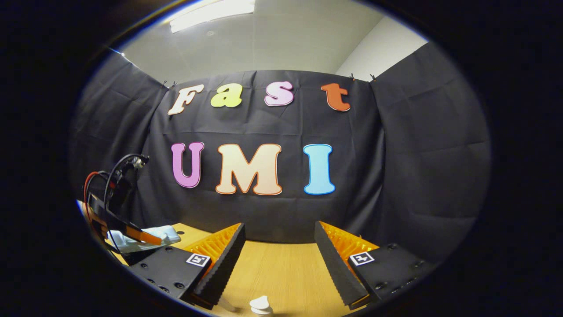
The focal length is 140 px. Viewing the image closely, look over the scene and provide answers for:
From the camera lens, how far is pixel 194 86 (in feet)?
2.827

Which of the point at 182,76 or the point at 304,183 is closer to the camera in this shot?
the point at 304,183

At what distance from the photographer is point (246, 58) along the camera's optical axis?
1.675 m

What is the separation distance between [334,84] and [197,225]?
1.511 meters

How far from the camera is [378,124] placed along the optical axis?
82.4 centimetres

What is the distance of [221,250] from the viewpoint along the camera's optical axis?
0.086 metres

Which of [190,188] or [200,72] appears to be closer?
[190,188]

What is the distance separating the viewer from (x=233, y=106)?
81.7 centimetres

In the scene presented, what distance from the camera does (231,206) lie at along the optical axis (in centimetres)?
71.3

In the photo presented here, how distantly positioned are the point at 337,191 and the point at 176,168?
39.55 inches

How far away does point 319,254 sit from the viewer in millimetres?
566

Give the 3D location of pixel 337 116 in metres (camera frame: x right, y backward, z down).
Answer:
(0.366, -0.823, -0.342)

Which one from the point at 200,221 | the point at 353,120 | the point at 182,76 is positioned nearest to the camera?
the point at 200,221

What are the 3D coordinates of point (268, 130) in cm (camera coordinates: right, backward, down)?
(-7.8, -79.4, -21.4)

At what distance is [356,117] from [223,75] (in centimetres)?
111.8

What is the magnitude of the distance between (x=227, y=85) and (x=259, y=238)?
1210 millimetres

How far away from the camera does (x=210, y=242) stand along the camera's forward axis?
94 mm
